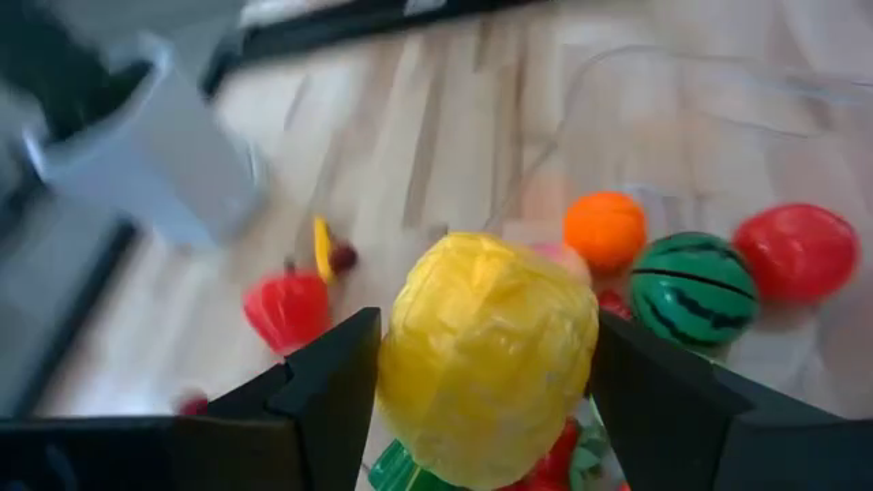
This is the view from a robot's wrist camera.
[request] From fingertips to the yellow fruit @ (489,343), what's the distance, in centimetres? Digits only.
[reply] 2.7
